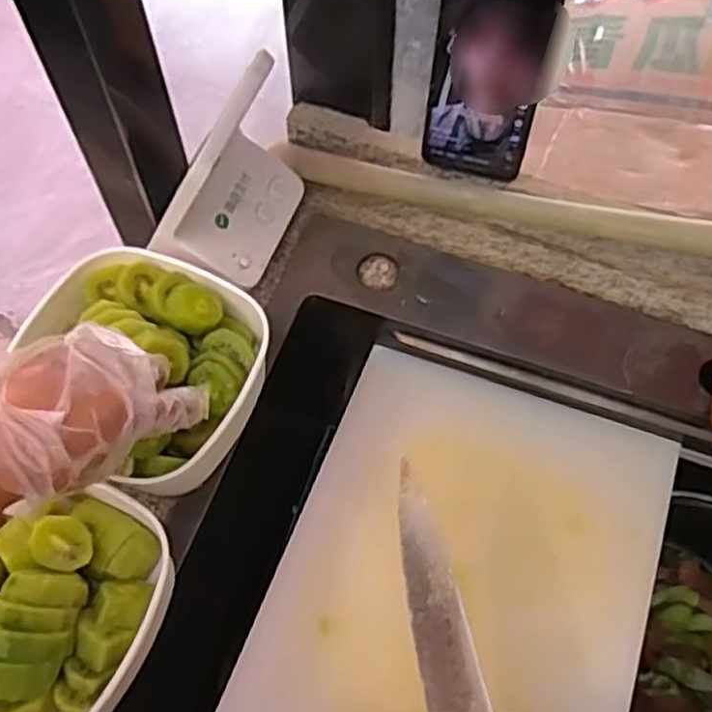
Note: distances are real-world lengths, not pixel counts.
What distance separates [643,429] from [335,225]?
0.30 m

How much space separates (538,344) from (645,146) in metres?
0.54

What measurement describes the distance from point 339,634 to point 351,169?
0.36 m

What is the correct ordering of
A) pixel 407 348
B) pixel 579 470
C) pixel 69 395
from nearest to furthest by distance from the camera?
pixel 69 395 < pixel 579 470 < pixel 407 348

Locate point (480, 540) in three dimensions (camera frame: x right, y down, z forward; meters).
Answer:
(0.093, 0.138, 0.536)

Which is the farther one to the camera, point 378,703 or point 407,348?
point 407,348

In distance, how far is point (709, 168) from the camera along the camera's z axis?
3.129ft

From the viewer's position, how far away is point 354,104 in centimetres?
64.3

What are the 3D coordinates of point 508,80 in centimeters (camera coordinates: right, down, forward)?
(10.5, -18.3, 54.2)

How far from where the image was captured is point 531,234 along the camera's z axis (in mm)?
634

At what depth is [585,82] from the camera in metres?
1.07

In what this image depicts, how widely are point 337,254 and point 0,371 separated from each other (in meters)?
0.30

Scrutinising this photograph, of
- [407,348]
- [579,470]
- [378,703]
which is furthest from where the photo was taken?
[407,348]

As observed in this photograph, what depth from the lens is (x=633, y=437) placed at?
58.3 centimetres

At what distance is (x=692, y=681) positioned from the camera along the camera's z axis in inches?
24.81

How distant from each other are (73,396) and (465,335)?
31.3 cm

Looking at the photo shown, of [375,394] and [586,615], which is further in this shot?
[375,394]

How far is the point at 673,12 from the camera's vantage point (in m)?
1.10

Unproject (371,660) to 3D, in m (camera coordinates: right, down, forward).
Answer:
(0.011, 0.210, 0.486)

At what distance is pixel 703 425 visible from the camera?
21.40 inches

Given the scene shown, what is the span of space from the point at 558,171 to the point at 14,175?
1.17m

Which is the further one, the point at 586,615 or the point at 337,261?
the point at 337,261

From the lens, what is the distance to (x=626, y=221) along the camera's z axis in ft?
1.68
